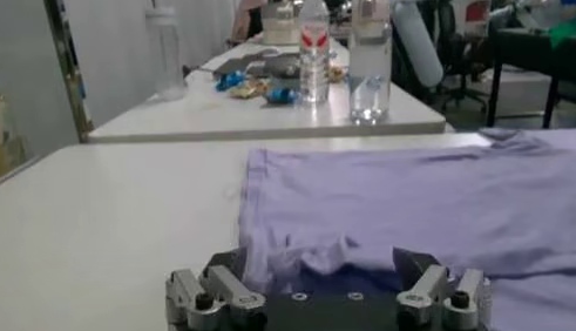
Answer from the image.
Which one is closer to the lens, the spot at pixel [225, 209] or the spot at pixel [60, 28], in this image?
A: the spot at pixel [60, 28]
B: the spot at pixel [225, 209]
B

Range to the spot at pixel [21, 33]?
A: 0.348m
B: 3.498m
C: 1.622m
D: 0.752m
D

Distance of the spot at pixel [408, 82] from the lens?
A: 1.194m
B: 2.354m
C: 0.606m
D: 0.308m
B

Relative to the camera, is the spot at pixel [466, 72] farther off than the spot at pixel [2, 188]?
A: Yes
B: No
A

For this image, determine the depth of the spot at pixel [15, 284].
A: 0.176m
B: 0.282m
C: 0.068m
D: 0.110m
B

